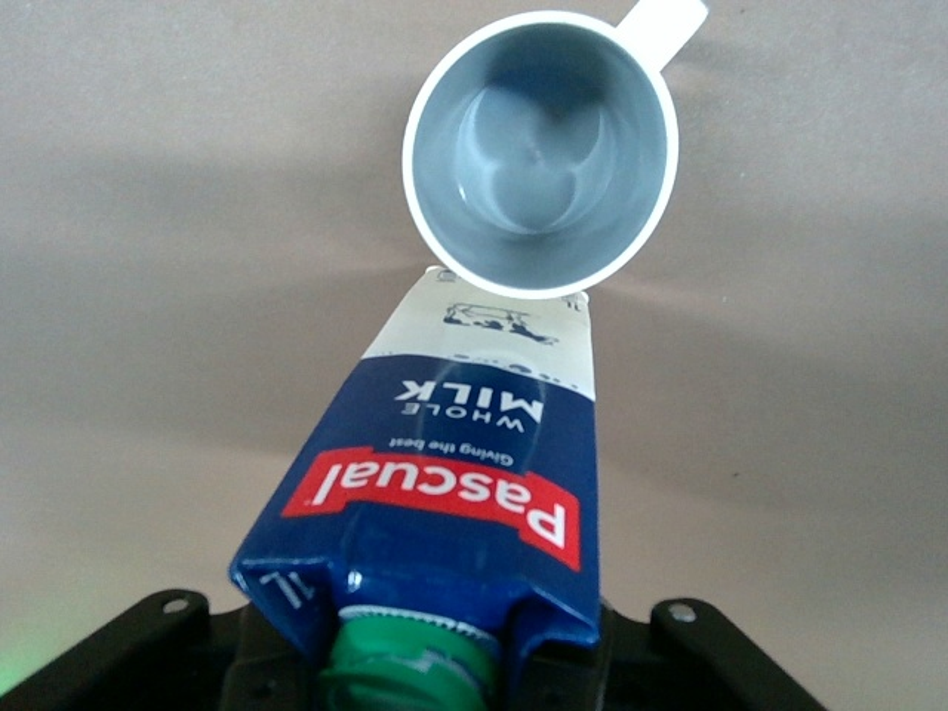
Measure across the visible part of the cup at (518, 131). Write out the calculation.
Actual size ≈ 7.7 cm
Edges: (412, 111), (675, 161)
Size in the image = sqrt((675 - 412)^2 + (161 - 111)^2) = 268 px
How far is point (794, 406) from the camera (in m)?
0.286
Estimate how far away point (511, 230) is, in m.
0.256
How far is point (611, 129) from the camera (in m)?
0.233
